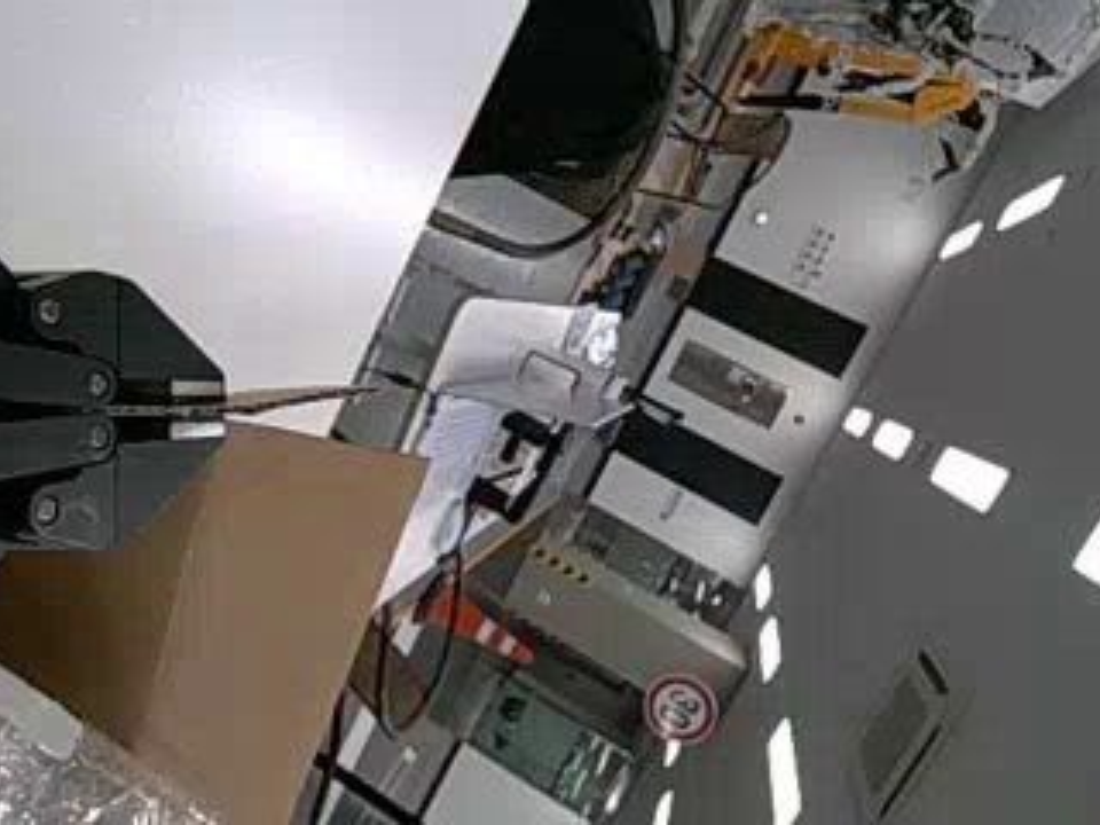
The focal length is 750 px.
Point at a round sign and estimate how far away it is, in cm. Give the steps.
Location: (682, 709)
Opposite edges: (647, 709), (716, 709)
Apparent size = 716 - 647 = 69 px
Real size ≈ 43.5 cm
Depth = focal length · real size / apparent size = 750 · 43.5 / 69 = 472.8 cm
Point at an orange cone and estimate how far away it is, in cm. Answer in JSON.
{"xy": [476, 627], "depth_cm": 487.2}
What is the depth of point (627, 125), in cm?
111.0
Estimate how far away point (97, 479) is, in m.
0.154
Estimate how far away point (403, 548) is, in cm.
131.2
